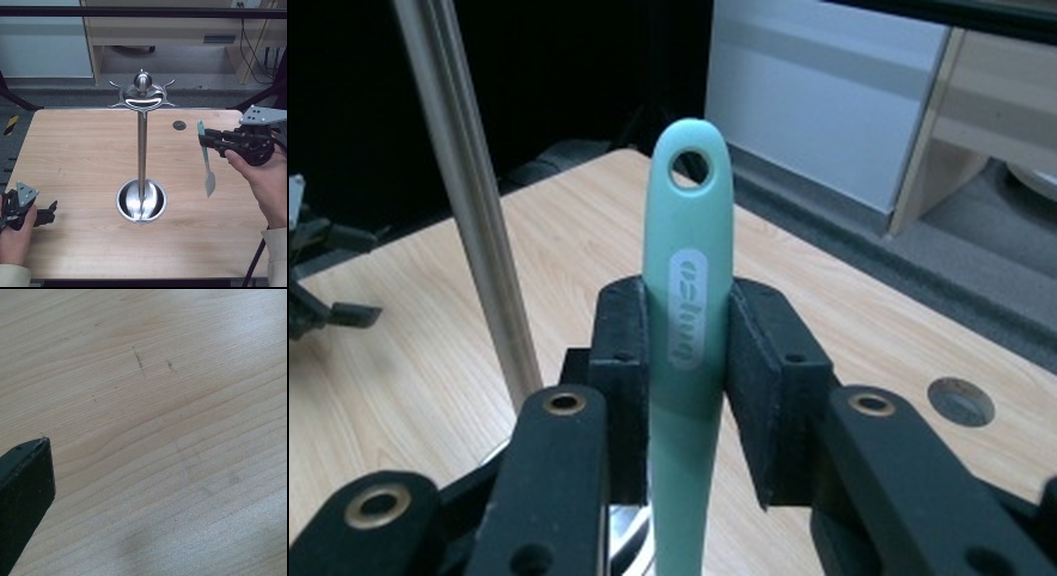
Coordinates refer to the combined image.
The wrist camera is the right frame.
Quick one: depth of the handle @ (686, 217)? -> 9.4 centimeters
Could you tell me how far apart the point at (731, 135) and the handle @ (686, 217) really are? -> 189.2 centimeters
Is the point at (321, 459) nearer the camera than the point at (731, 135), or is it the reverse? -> The point at (321, 459)
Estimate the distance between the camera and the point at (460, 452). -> 39.8 centimeters
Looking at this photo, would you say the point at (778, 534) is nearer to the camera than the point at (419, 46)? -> Nope
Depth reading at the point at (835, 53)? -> 148.1 centimeters
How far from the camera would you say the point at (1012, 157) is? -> 131.3 centimeters
